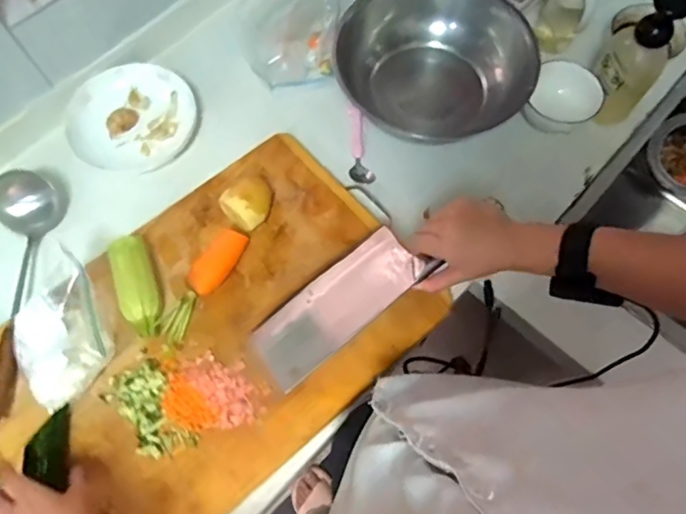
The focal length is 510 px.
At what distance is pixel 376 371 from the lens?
64.5 centimetres

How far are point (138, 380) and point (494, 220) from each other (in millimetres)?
451

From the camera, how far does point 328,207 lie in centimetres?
72.5

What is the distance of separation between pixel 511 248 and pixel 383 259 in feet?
0.477

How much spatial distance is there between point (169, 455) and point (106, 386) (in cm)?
11.9

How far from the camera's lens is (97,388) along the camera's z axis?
2.061 feet

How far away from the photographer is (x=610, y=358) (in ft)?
2.095

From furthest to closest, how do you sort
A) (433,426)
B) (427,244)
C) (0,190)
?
1. (0,190)
2. (427,244)
3. (433,426)

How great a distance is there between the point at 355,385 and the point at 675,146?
0.665 m

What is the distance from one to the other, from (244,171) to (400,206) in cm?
23.4

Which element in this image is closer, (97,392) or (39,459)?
(39,459)

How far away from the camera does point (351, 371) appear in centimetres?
64.0

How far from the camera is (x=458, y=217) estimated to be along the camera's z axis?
53.0 cm

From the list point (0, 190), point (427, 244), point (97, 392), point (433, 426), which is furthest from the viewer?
point (0, 190)

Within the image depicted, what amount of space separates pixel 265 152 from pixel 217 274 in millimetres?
204

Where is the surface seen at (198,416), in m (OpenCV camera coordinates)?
(-0.171, 0.190, 0.610)

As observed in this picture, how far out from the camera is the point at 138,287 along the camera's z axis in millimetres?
639

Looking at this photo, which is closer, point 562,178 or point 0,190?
point 0,190

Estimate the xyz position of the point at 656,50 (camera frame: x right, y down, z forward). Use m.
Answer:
(0.408, -0.269, 0.667)

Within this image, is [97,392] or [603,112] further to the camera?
[603,112]

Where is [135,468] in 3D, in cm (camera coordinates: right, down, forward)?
(-24.1, 24.5, 59.4)

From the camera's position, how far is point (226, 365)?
2.073ft

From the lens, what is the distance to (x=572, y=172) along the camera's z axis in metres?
0.778
